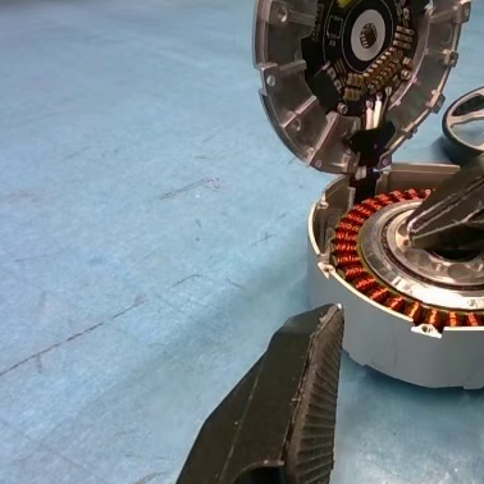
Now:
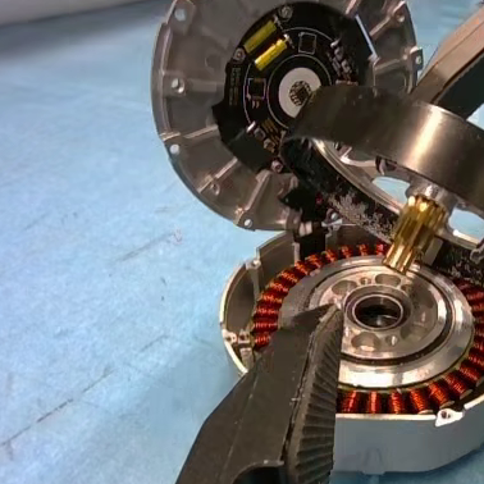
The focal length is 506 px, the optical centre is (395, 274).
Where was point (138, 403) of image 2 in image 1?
[168, 335]
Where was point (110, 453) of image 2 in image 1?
[137, 379]
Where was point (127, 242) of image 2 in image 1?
[165, 183]
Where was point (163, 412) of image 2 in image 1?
[191, 346]
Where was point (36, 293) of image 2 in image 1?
[72, 220]
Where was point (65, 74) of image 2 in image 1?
[114, 20]
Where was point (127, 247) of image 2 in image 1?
[165, 187]
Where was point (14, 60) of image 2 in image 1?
[64, 1]
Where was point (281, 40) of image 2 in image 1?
out of view
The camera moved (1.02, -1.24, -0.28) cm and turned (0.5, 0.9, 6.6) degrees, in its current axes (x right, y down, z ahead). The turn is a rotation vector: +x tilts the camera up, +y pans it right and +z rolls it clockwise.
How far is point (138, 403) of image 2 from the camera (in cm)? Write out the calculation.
In image 1: (168, 335)
Lens distortion: small
With the camera's turn undone = (168, 335) rotated by (-0.5, -0.9, -6.6) degrees = (167, 366)
Shift in y = 366 - 403 = -37 px
Pixels from centre = 366 - 274 = 92 px
Depth = (focal length * move down - pixels from centre * move ahead) / shift = (506 * (-1.24) - 92 * (-0.28)) / (-37) = (-627.44 - (-25.76)) / (-37) = -601.68 / (-37) = 16.3 cm
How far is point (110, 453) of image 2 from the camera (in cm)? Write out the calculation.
In image 1: (137, 379)
Lens distortion: small
With the camera's turn undone = (137, 379) rotated by (-0.5, -0.9, -6.6) degrees = (141, 414)
Shift in y = 414 - 453 = -39 px
Pixels from centre = 414 - 274 = 140 px
Depth = (focal length * move down - pixels from centre * move ahead) / shift = (506 * (-1.24) - 140 * (-0.28)) / (-39) = (-627.44 - (-39.2)) / (-39) = -588.24 / (-39) = 15.1 cm
